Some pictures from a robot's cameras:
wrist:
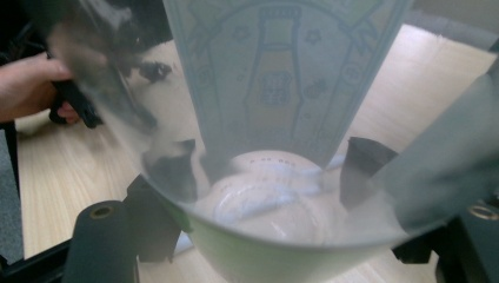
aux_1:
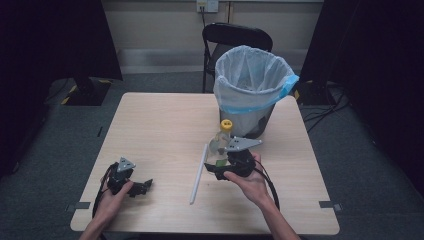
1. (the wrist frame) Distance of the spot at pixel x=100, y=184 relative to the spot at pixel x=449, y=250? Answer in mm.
293 millimetres.
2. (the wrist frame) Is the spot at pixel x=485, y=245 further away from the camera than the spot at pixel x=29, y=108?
Nope.
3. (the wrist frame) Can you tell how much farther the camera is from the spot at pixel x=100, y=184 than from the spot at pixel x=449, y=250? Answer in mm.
203 millimetres.
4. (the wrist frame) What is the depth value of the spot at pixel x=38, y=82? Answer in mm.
254 millimetres.
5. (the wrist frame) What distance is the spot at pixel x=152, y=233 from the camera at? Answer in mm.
76 millimetres.
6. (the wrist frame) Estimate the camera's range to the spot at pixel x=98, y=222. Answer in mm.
64 millimetres.
